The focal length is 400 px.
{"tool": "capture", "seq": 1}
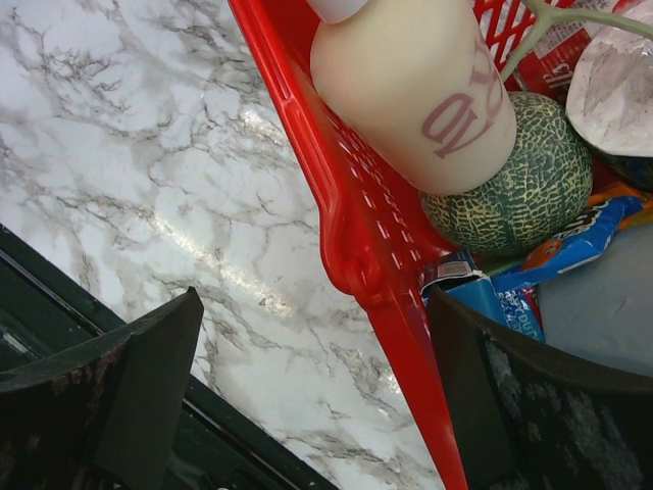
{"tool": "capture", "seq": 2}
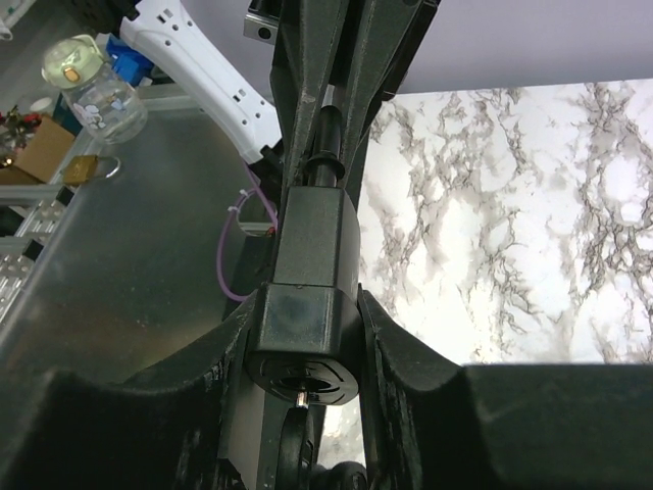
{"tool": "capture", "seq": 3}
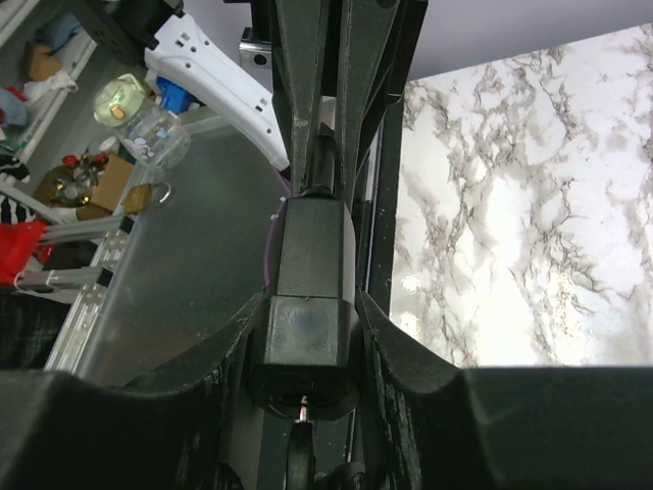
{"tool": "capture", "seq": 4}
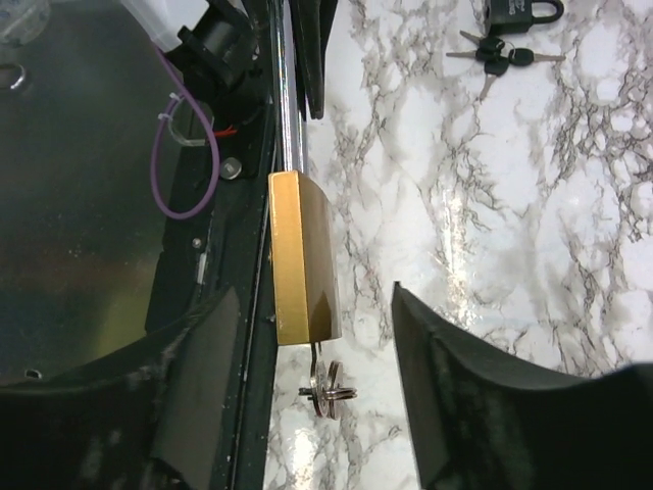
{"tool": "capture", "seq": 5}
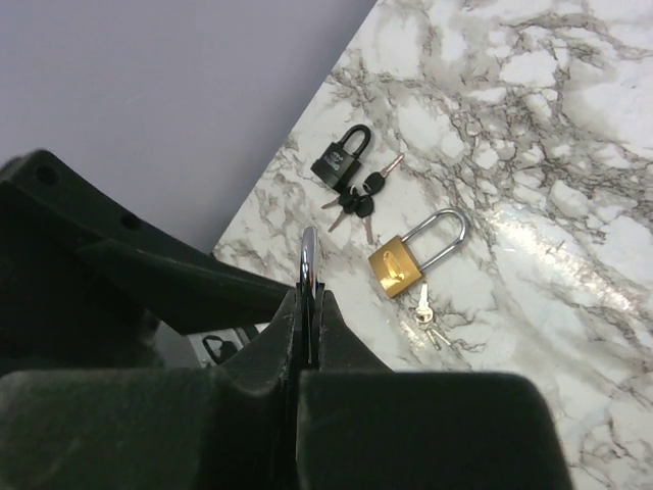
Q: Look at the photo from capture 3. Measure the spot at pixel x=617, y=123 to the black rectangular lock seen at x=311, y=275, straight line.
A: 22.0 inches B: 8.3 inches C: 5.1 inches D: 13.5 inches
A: A: 22.0 inches
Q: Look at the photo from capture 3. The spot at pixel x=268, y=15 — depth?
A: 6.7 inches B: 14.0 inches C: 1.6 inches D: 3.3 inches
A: A: 6.7 inches
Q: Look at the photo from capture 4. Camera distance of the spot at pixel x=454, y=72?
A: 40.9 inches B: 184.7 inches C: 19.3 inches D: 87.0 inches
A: C: 19.3 inches
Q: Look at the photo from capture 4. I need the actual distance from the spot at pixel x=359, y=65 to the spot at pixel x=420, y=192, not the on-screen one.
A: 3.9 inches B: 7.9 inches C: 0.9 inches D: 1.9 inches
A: B: 7.9 inches
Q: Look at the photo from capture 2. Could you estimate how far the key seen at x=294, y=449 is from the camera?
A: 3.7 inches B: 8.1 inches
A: A: 3.7 inches
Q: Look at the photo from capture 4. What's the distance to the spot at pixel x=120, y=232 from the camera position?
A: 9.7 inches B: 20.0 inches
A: B: 20.0 inches
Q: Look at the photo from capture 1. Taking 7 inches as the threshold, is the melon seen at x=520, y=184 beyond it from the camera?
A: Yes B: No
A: A: Yes
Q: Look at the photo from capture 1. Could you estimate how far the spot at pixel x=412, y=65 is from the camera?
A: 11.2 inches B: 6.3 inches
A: B: 6.3 inches
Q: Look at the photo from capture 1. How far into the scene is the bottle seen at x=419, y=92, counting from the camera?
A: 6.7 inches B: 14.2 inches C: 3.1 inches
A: A: 6.7 inches
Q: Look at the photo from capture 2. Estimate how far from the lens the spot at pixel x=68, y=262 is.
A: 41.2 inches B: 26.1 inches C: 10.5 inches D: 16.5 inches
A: B: 26.1 inches
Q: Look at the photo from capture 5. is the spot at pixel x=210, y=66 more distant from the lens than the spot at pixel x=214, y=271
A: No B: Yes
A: B: Yes
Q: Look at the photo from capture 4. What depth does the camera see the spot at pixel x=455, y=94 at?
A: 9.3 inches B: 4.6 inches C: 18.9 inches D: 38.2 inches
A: C: 18.9 inches
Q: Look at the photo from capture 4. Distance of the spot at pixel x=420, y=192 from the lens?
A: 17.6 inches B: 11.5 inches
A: A: 17.6 inches
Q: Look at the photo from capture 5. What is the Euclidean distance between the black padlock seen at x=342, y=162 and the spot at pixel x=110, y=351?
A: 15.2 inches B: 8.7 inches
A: A: 15.2 inches
